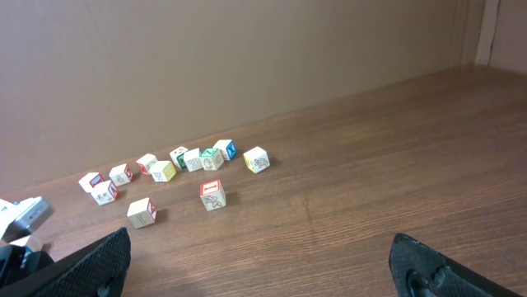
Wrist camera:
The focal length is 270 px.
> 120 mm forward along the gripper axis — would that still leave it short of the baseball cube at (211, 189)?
yes
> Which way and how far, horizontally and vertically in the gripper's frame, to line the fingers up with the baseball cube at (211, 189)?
The gripper should go 75 mm to the left and 147 mm down.
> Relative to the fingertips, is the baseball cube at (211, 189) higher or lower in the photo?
The baseball cube at (211, 189) is higher in the photo.
